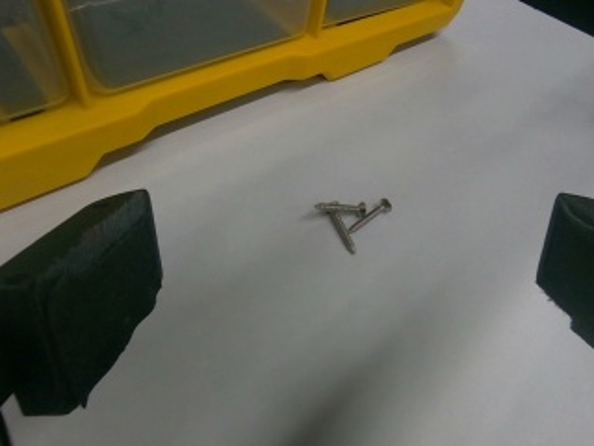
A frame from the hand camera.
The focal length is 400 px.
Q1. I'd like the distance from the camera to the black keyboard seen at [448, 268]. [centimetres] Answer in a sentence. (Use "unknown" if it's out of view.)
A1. unknown

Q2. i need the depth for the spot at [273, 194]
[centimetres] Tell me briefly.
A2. Roughly 18.0 cm from the viewpoint.

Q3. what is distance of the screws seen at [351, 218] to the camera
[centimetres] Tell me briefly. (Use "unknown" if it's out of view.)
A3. 17.8 cm from the camera.

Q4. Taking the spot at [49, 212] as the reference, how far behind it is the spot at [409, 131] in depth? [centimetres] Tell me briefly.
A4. Estimated 6.7 cm.

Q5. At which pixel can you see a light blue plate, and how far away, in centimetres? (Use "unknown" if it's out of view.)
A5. unknown

